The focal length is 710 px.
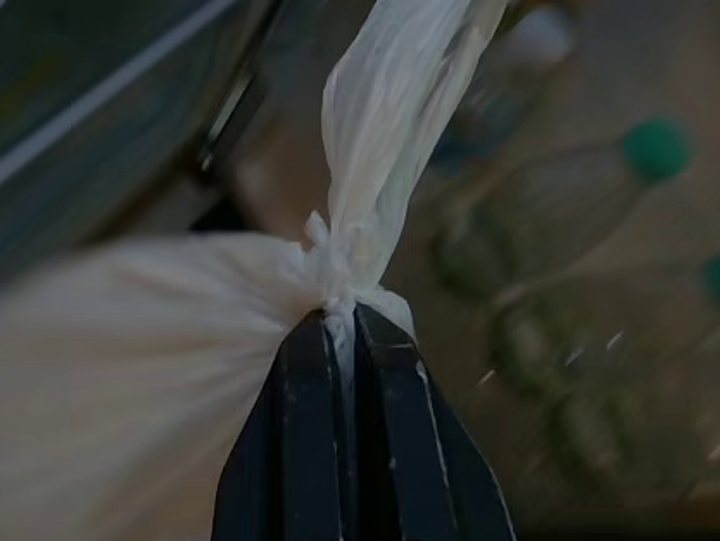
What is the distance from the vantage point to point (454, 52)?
0.132 m

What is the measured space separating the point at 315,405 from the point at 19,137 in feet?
1.881

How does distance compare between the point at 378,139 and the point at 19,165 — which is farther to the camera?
the point at 19,165

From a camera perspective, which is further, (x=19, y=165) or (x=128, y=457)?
(x=19, y=165)

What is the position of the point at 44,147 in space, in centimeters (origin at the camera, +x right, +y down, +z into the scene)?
(-27.2, -10.6, 58.2)

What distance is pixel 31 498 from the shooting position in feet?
0.395

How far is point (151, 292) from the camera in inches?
4.96

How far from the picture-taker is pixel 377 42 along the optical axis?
0.416ft

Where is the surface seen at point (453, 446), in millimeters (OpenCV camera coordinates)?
(10, 19, 78)

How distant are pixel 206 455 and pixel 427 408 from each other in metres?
0.049

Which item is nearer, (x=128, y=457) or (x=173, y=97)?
(x=128, y=457)

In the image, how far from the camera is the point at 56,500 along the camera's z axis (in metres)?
0.119

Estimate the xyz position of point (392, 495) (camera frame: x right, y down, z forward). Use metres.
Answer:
(0.003, 0.023, 0.072)

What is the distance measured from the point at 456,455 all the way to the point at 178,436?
0.058m

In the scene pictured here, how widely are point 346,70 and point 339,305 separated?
0.046 m

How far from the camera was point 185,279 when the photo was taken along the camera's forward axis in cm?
12.4

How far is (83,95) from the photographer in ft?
2.002

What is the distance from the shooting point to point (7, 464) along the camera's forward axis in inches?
4.85

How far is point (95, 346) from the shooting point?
4.96 inches

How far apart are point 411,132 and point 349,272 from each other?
1.16 inches
